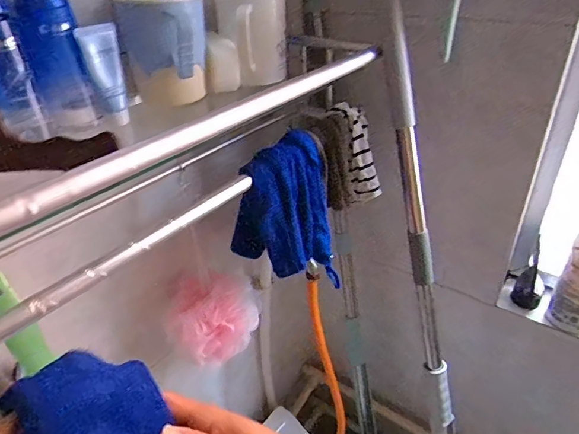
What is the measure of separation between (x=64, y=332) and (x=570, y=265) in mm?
710

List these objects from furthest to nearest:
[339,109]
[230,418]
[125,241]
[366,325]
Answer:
[366,325]
[339,109]
[125,241]
[230,418]

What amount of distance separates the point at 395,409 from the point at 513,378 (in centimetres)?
32.1

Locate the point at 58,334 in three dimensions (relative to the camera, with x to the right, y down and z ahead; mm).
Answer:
(-279, 142, 520)

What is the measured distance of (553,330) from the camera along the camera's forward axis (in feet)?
2.31

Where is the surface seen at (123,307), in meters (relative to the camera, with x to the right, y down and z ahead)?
(-0.218, 0.119, 0.566)

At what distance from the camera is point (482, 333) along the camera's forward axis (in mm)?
778

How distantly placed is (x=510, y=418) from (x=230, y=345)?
598 millimetres

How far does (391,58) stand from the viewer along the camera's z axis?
520mm

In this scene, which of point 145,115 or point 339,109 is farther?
point 339,109

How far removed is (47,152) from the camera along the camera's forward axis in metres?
0.33

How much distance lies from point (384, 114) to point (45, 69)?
38.8 centimetres

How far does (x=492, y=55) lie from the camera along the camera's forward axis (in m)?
0.61

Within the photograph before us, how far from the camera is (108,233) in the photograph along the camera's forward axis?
51.5 centimetres

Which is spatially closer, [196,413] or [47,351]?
[196,413]

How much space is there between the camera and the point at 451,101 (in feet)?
2.28

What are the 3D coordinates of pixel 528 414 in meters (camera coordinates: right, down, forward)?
(0.445, 0.368, 0.802)

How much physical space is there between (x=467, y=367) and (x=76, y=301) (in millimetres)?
697

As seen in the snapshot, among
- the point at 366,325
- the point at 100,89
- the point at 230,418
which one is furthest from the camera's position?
the point at 366,325

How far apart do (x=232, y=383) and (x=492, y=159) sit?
0.63 metres

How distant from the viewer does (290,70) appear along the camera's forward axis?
2.103ft

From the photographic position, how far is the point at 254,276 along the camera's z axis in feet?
2.67

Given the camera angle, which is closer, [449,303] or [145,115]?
[145,115]
